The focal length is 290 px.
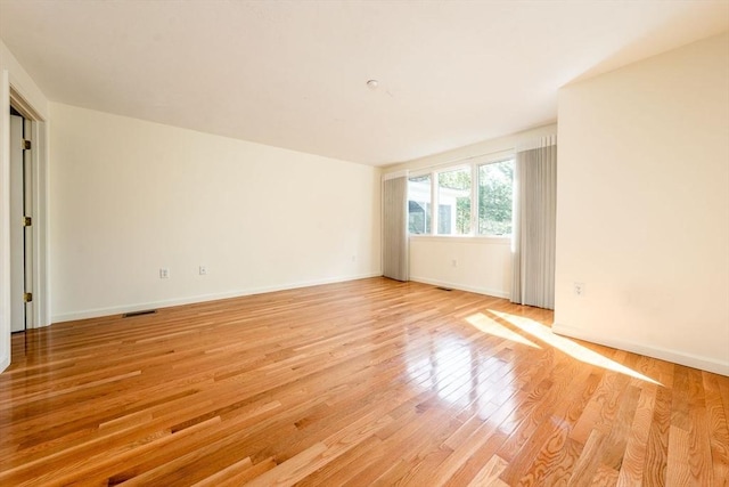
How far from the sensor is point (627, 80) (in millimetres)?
2387

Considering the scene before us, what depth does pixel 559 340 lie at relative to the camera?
264 cm

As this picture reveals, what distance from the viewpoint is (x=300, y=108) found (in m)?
3.22

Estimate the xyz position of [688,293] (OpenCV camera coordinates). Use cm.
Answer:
(246, 38, 216)

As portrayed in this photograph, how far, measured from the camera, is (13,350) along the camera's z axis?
2391 mm

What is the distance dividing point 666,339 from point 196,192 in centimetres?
524

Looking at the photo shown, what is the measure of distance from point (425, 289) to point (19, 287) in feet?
16.3

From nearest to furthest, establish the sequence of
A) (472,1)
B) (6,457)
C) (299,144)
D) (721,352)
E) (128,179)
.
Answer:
(6,457) → (472,1) → (721,352) → (128,179) → (299,144)

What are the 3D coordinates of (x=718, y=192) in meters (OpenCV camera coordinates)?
(2.52, -0.36, 2.03)

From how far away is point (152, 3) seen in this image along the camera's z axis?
1753mm

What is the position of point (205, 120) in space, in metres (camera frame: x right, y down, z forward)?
(-1.98, -1.53, 3.55)

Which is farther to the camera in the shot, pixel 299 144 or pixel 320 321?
pixel 299 144

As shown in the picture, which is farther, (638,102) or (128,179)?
(128,179)

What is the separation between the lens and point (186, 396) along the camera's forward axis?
5.76 feet

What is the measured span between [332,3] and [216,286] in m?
3.75

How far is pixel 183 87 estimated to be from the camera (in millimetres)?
2754

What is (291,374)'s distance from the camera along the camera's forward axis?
2016mm

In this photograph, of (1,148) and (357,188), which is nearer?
(1,148)

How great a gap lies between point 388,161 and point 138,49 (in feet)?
13.4

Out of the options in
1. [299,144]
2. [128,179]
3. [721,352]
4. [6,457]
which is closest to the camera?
[6,457]

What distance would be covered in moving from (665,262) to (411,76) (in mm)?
2569

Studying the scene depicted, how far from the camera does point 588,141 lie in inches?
102

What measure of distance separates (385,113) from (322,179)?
2.23 metres
